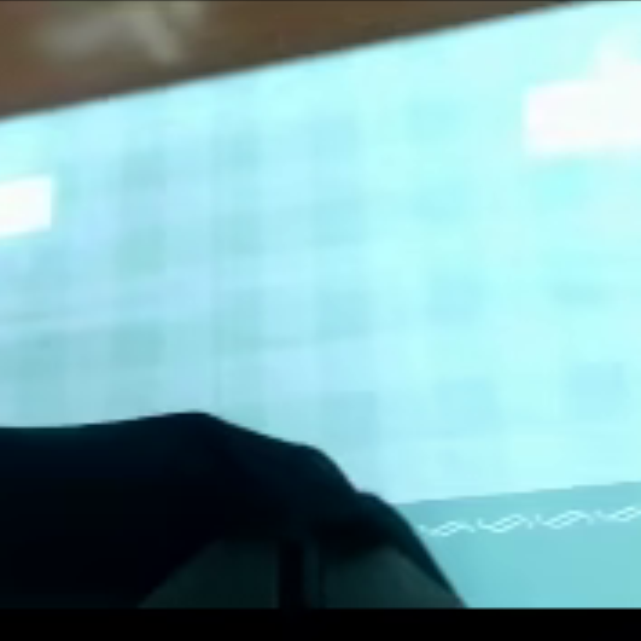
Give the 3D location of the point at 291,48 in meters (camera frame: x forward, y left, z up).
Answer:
(0.676, 0.024, 0.219)

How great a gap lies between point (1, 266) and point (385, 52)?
1.142ft

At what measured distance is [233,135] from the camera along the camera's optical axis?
25.92 inches

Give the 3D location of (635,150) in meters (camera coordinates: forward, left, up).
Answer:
(0.583, -0.215, 0.116)

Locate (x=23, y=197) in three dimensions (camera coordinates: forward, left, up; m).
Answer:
(0.680, 0.245, 0.102)

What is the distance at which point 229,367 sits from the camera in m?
0.589

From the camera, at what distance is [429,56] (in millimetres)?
646

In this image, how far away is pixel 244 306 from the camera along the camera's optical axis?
60.3 centimetres

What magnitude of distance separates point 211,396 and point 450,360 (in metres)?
0.168

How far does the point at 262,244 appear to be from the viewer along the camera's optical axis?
61.9 centimetres

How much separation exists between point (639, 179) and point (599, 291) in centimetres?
8.5

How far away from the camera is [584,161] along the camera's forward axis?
23.14 inches

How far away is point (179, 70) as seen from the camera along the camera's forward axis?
27.25 inches

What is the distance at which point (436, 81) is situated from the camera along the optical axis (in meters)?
0.637

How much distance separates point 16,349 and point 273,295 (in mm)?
206

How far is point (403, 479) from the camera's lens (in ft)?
1.747

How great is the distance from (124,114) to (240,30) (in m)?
0.118
